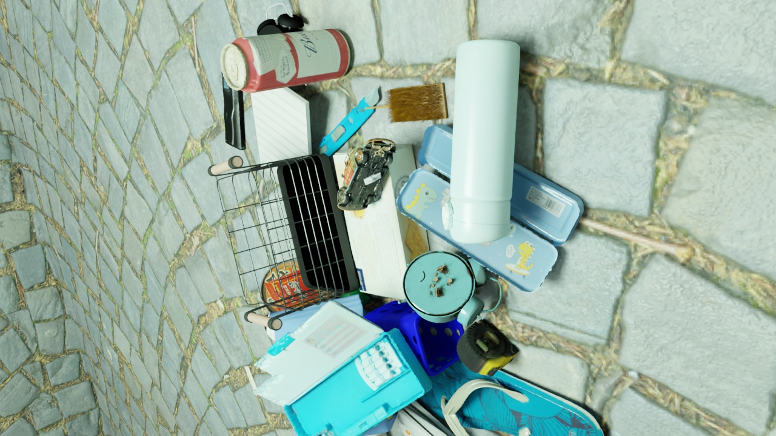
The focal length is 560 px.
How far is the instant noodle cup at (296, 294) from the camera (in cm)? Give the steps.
Edges: (269, 316), (335, 294)
Actual span across the line of sight ≈ 11.9 cm
Span in the image = √((335 − 269)² + (316 − 294)²) = 70 px
Depth = focal length × actual span ÷ span in the image = 560 × 11.9 ÷ 70 = 95.2 cm
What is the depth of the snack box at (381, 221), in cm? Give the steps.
Edges: (344, 152), (367, 293)
Actual span across the line of sight ≈ 19.7 cm
Span in the image = √((367 − 344)² + (293 − 152)²) = 143 px
Depth = focal length × actual span ÷ span in the image = 560 × 19.7 ÷ 143 = 77.1 cm
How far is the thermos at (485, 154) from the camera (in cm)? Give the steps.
Edges: (485, 39), (475, 244)
Actual span across the line of sight ≈ 21.6 cm
Span in the image = √((485 − 475)² + (244 − 39)²) = 205 px
Depth = focal length × actual span ÷ span in the image = 560 × 21.6 ÷ 205 = 59.0 cm
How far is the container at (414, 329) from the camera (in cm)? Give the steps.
Edges: (391, 301), (457, 361)
Actual span across the line of sight ≈ 12.4 cm
Span in the image = √((457 − 391)² + (361 − 301)²) = 89 px
Depth = focal length × actual span ÷ span in the image = 560 × 12.4 ÷ 89 = 78.0 cm
